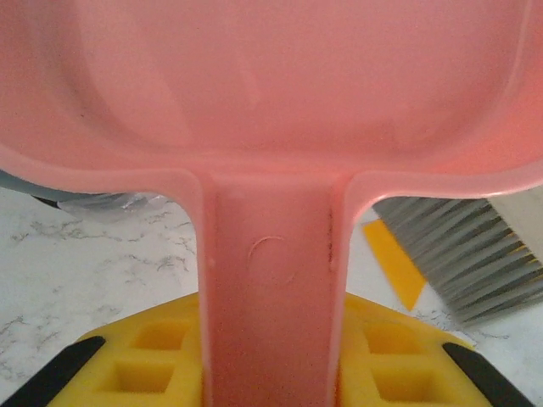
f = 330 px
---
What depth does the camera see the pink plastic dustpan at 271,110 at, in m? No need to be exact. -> 0.09 m.
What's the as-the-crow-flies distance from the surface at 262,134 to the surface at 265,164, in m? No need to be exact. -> 0.01 m.
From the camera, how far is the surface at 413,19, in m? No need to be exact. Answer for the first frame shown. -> 0.08 m.
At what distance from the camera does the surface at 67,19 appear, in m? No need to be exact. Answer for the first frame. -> 0.09 m.
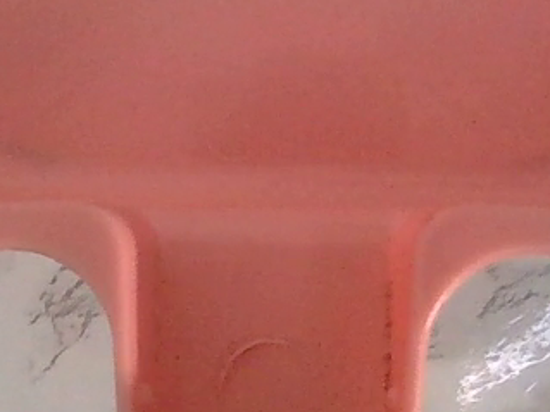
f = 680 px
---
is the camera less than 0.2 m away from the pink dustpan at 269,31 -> Yes.
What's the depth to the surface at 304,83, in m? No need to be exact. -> 0.09 m.
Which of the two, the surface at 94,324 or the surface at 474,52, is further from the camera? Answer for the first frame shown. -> The surface at 94,324.
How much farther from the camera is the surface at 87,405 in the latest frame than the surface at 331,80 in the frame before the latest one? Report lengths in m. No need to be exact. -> 0.07 m.
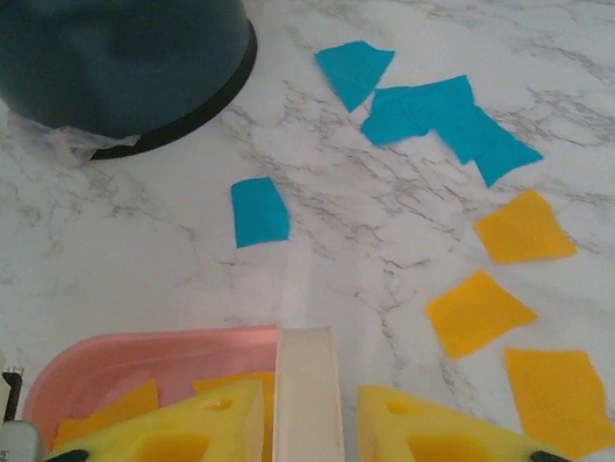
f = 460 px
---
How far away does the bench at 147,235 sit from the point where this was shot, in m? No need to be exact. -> 0.33 m.
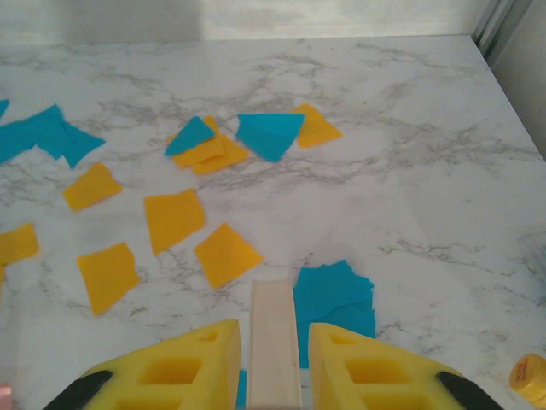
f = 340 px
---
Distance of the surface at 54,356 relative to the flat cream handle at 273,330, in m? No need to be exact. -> 0.26 m.
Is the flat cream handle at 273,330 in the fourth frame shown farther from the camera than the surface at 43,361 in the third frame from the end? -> No.
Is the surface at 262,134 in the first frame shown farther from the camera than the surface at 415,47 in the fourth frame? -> No.
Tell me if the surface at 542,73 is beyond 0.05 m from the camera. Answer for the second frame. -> Yes.
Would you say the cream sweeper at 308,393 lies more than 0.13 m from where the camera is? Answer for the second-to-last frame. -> No.
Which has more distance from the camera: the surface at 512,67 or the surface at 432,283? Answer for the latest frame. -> The surface at 512,67.
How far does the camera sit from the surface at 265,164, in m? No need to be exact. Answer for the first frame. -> 0.08 m.
